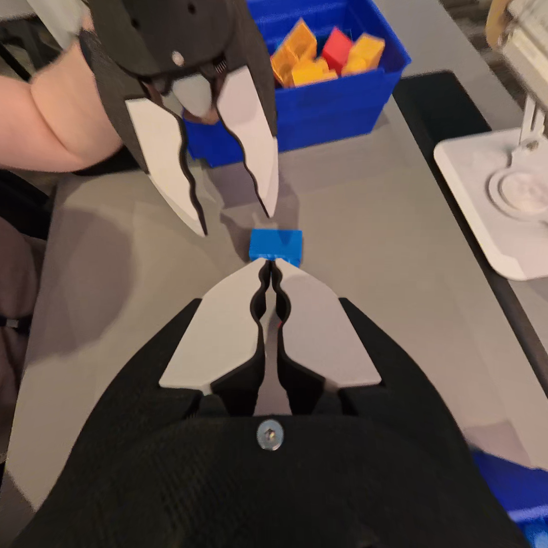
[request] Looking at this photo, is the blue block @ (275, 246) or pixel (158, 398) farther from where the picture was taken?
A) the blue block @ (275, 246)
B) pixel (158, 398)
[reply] A
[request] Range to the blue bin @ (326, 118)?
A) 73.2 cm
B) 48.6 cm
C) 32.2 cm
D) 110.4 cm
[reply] C
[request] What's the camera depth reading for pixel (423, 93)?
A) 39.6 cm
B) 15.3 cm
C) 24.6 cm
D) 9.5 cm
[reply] A
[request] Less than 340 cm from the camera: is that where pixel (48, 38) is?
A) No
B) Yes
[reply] B
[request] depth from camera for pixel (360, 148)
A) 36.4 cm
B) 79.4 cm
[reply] A
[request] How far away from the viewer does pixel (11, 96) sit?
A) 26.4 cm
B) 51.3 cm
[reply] A
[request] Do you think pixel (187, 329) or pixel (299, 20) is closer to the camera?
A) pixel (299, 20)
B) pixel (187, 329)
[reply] B
